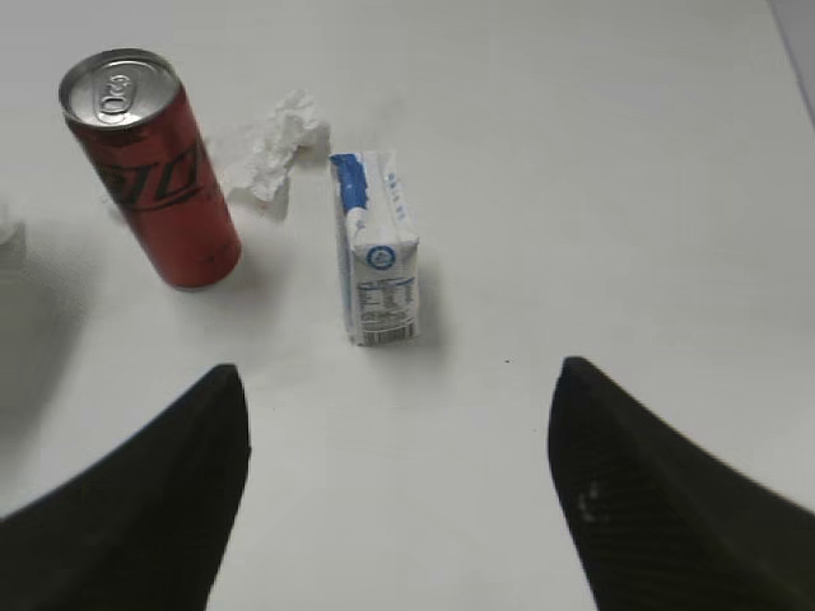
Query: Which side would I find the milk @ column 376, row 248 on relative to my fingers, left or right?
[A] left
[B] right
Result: [A]
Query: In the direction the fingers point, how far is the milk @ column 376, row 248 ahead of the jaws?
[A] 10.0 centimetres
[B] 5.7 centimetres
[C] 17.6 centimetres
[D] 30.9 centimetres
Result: [C]
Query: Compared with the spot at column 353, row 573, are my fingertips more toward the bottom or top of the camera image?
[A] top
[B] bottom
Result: [A]
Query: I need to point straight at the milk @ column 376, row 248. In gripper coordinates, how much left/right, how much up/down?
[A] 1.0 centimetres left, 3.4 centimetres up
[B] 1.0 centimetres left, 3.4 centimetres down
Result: [B]
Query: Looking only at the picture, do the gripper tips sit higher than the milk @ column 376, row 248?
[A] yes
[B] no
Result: [B]
